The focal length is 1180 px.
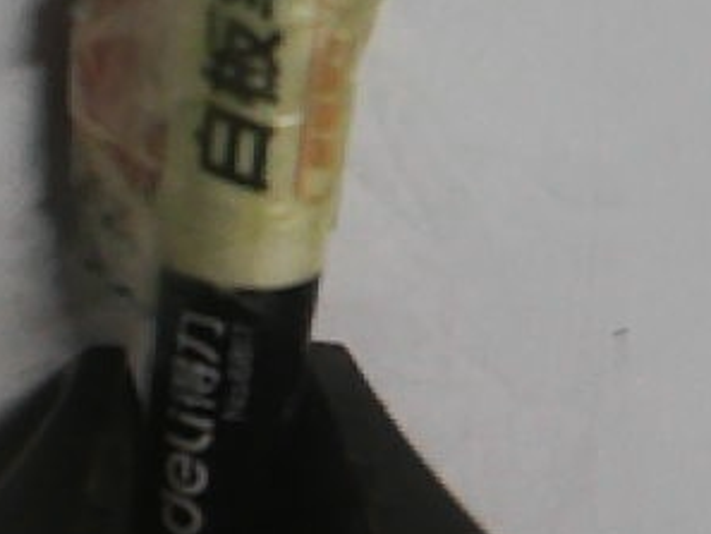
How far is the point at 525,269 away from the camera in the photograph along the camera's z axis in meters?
0.138

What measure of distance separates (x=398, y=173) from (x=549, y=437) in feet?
0.144

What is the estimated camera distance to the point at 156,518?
97 millimetres

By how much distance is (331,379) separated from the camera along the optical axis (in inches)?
4.21

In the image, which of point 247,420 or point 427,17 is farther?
point 427,17

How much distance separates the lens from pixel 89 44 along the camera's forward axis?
0.089m

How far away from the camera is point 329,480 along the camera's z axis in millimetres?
93

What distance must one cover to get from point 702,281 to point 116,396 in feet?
0.279

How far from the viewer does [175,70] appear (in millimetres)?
84

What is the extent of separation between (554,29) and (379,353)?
40 mm

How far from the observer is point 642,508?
16.5cm

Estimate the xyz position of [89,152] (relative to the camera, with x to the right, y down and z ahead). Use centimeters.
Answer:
(-2.2, -0.9, 9.5)

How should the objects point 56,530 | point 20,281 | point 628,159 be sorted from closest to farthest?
point 56,530 < point 20,281 < point 628,159

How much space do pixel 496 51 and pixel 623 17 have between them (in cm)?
1.8

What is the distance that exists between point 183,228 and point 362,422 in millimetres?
24

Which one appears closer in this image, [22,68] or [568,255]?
[22,68]

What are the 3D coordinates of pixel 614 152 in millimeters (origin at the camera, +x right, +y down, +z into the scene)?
(29, -13, 139)

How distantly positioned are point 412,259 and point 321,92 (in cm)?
4.7

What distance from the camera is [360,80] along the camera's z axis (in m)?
0.117

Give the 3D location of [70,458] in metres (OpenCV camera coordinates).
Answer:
(-0.021, 0.014, 0.090)

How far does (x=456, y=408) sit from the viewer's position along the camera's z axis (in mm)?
140

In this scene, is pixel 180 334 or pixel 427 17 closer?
pixel 180 334

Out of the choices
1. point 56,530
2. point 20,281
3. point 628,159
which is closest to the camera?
point 56,530
